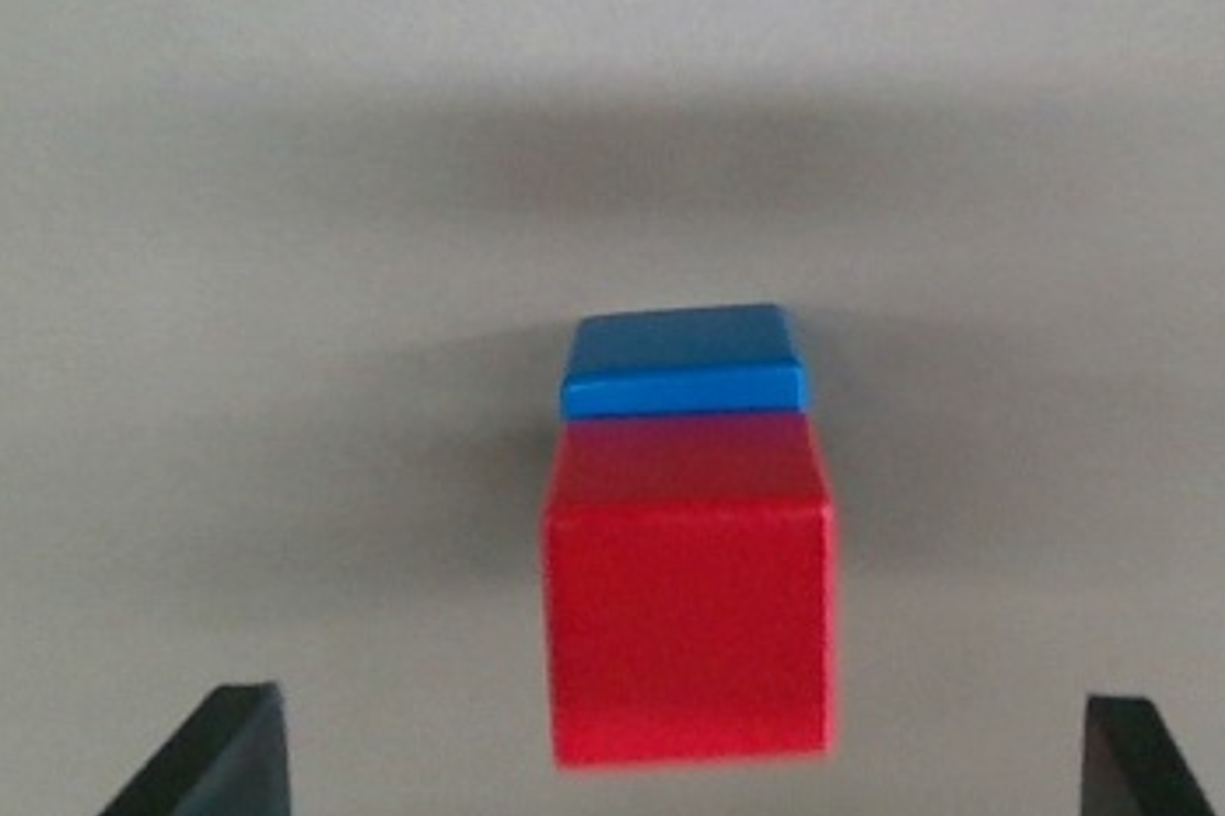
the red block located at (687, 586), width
Around 4.9 cm across.
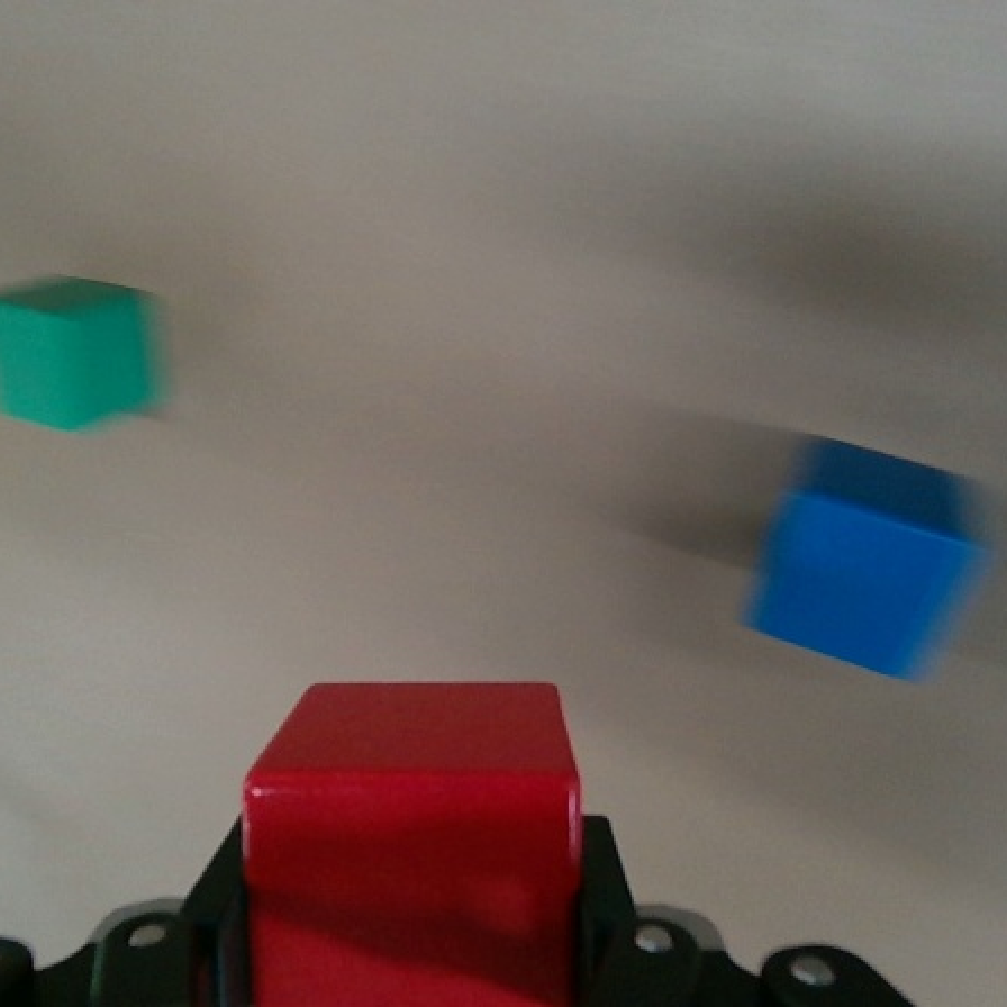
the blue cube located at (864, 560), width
Around 5.4 cm across.
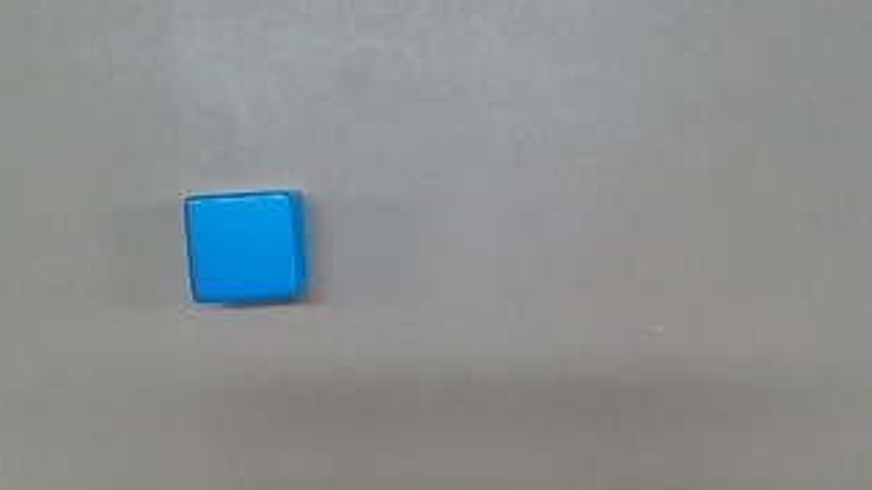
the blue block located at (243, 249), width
Around 5.7 cm across.
